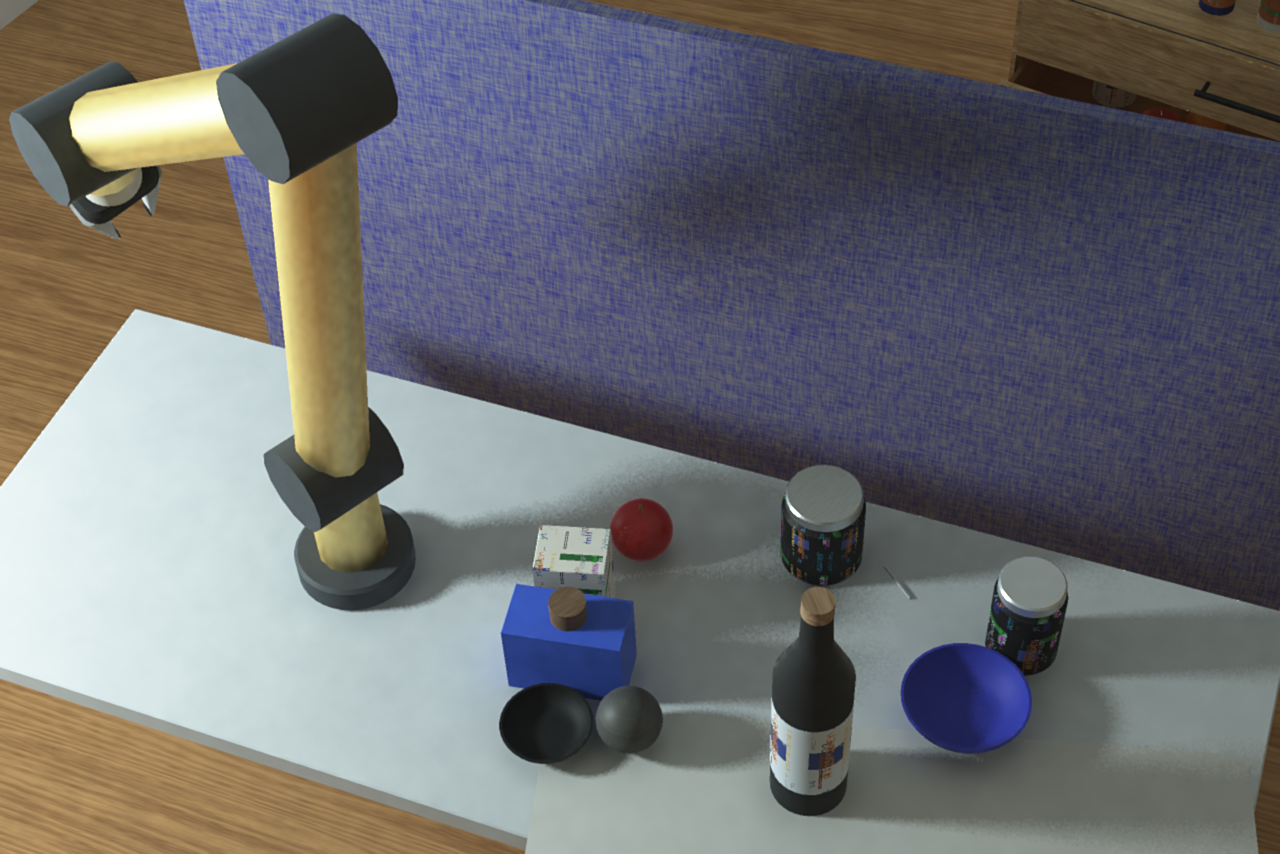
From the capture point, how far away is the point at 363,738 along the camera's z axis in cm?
198.8

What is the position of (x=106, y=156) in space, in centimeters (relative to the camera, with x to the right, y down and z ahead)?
(-47.6, -24.2, 175.8)

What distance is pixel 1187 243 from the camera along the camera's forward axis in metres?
2.075

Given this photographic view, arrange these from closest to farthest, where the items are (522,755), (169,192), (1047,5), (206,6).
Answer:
(522,755)
(206,6)
(1047,5)
(169,192)

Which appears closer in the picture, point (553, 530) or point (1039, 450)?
point (553, 530)

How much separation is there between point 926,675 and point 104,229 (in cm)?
95.5

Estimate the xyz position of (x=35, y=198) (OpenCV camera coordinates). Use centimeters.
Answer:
(-120.5, -45.5, 392.4)

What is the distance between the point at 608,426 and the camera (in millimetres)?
2661

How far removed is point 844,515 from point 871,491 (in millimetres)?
547

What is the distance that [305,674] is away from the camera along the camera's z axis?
6.701ft

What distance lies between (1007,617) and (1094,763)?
16.6cm

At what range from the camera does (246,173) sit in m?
2.551

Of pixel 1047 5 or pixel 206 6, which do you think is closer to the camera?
pixel 206 6

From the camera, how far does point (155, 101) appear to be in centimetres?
166.3

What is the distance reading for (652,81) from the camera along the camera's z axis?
2181mm

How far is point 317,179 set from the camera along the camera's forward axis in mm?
1580

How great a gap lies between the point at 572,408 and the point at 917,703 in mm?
834

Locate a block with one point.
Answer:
[569,653]

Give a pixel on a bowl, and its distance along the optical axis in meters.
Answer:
(966, 698), 1.989 meters
